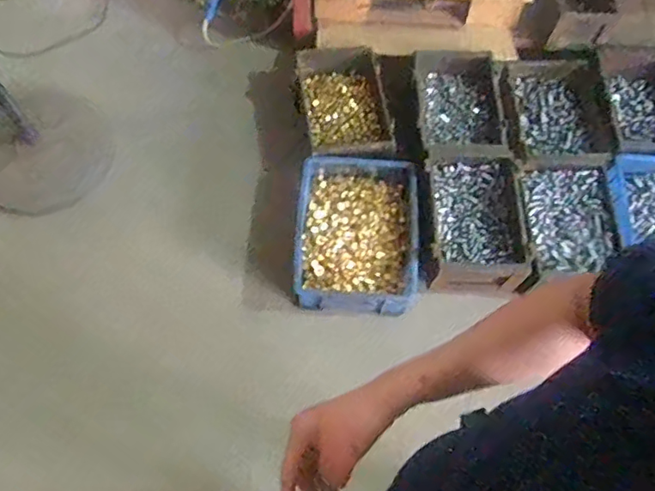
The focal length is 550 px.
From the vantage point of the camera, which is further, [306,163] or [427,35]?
[427,35]

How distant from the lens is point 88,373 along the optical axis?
1468 mm

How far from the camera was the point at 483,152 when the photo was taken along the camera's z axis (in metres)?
1.66

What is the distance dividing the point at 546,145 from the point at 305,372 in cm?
100.2

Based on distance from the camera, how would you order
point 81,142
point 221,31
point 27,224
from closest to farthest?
1. point 27,224
2. point 81,142
3. point 221,31

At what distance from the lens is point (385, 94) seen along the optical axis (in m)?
1.69

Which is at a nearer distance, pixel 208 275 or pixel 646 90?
pixel 208 275

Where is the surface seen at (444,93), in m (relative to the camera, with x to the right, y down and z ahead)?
(0.367, -0.476, 1.736)

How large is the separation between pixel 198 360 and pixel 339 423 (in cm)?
111.1

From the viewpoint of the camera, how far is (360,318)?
61.40 inches

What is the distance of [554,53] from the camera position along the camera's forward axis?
6.003 feet

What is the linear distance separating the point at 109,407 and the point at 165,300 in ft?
1.01

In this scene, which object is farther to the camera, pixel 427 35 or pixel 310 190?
pixel 427 35

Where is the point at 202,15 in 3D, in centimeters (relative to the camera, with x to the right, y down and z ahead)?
(-43.8, -80.5, 192.5)

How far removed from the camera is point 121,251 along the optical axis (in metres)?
1.52

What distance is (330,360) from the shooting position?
153.2cm

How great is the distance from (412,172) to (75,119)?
102.0 cm

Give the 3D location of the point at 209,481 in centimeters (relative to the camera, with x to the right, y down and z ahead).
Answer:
(-30.8, 61.4, 143.1)

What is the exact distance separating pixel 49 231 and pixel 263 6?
99.4cm

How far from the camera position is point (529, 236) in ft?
4.99

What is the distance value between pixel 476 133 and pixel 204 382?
3.528 ft

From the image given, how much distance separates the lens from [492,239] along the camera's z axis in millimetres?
1520

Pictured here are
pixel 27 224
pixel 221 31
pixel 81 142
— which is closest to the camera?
pixel 27 224
